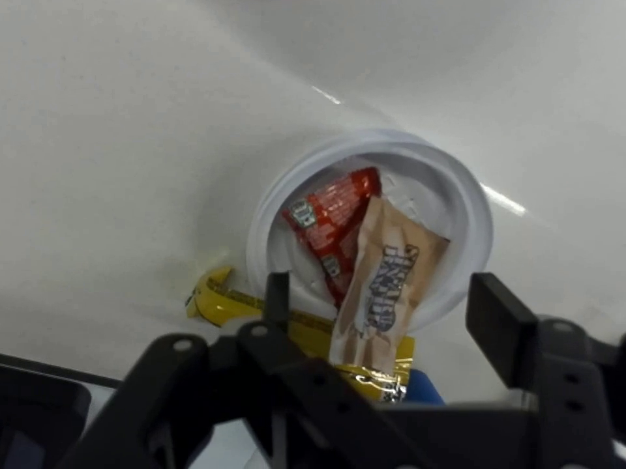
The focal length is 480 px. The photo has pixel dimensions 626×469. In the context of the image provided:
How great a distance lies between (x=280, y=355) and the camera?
0.357 feet

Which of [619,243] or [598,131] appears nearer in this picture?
[598,131]

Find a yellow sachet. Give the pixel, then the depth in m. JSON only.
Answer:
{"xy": [313, 333], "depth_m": 0.178}

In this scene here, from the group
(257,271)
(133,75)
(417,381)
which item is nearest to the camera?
(133,75)

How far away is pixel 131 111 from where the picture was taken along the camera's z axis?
155 millimetres

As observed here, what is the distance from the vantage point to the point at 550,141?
0.670ft

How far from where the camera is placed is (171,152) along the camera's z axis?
0.539 feet

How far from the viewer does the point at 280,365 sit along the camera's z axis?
0.101 m

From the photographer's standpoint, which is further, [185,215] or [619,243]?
[619,243]

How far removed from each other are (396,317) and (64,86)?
0.466 ft

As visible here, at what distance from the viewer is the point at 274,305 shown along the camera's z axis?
138 millimetres

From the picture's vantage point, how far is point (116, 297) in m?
0.184

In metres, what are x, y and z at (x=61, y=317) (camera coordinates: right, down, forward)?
(-0.098, 0.032, 0.182)

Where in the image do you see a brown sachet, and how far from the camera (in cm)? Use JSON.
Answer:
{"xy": [386, 281], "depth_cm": 17.9}

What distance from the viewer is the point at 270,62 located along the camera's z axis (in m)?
0.160

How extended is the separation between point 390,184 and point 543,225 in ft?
0.307

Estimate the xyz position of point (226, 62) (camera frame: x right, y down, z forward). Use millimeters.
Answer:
(-29, -57, 156)

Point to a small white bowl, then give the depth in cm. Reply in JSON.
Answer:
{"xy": [480, 228], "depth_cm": 17.8}

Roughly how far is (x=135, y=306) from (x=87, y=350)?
29 mm

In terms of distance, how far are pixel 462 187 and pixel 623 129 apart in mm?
95
